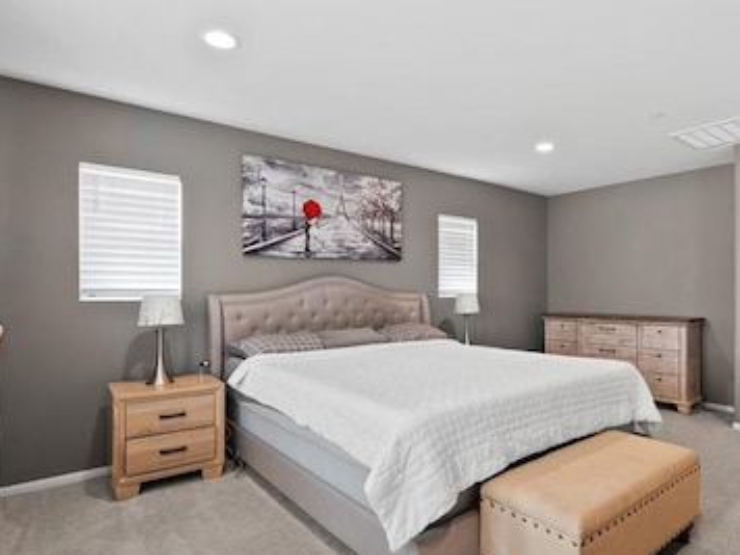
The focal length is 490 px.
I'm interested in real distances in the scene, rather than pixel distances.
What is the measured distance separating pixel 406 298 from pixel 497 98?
2257 millimetres

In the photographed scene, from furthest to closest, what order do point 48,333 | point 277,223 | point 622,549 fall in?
1. point 277,223
2. point 48,333
3. point 622,549

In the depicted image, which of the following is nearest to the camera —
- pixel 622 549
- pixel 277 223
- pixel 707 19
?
pixel 622 549

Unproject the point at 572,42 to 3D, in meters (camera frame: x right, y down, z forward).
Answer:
(1.15, -1.30, 2.67)

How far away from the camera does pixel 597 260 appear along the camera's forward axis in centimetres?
609

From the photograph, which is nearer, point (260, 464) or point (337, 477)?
point (337, 477)

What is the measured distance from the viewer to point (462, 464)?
78.9 inches

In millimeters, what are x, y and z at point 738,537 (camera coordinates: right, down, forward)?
(1917, 1346, 2271)

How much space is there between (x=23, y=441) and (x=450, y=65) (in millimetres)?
3616

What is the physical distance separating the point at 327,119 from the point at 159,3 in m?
1.62

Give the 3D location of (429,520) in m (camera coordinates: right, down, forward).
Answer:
(0.24, 0.93, 1.83)

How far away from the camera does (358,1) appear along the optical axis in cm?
242

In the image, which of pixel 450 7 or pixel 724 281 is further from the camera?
pixel 724 281

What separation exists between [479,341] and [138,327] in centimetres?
369

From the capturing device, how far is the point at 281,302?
4.34m

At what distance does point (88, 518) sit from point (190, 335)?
140 centimetres

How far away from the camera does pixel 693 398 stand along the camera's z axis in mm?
4779

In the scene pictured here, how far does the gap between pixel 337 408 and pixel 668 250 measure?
4.79 meters

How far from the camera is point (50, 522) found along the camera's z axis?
297cm

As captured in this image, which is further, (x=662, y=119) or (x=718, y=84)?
(x=662, y=119)

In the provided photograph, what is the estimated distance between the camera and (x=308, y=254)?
4598mm

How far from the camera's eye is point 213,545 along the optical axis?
2584 mm

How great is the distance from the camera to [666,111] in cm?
354
